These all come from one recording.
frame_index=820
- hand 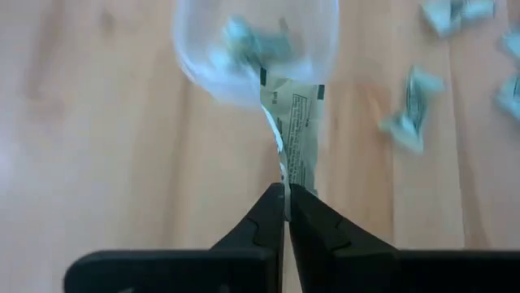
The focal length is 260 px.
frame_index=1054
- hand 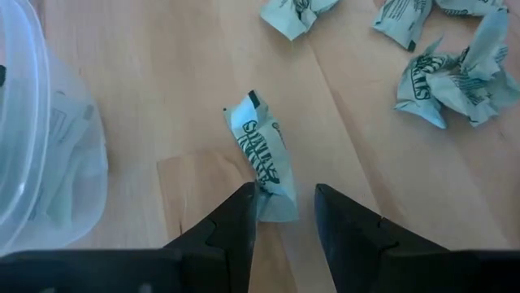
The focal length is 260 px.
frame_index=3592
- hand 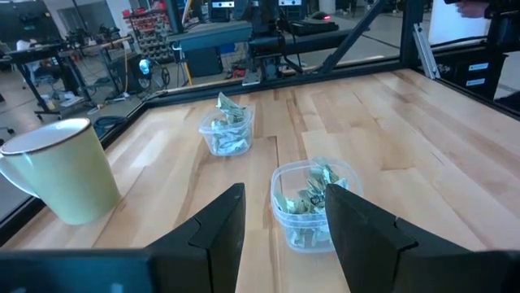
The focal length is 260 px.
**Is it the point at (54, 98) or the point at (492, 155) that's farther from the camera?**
Farther: the point at (54, 98)

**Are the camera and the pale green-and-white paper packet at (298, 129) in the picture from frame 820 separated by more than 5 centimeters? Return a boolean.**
true

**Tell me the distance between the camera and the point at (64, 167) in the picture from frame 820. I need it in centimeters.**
The depth is 17.4 centimeters.

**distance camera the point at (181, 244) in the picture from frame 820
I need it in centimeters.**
About 16.3 centimeters from the camera.

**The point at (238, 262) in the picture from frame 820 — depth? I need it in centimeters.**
3.5 centimeters or so.

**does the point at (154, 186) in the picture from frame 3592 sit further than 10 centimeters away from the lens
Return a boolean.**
true

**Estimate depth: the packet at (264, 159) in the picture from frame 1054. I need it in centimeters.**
I'd estimate 10.4 centimeters.

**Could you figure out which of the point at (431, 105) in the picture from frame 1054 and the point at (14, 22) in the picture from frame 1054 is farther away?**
The point at (431, 105) in the picture from frame 1054, it's more distant.

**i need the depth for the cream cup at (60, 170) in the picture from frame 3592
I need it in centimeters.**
About 28.1 centimeters from the camera.

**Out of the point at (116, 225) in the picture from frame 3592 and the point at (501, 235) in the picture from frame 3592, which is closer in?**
Looks like the point at (501, 235) in the picture from frame 3592.

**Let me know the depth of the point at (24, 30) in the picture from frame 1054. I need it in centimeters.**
The camera is 6.9 centimeters from the point at (24, 30) in the picture from frame 1054.

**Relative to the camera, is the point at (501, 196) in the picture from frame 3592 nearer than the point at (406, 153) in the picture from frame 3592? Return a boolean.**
true

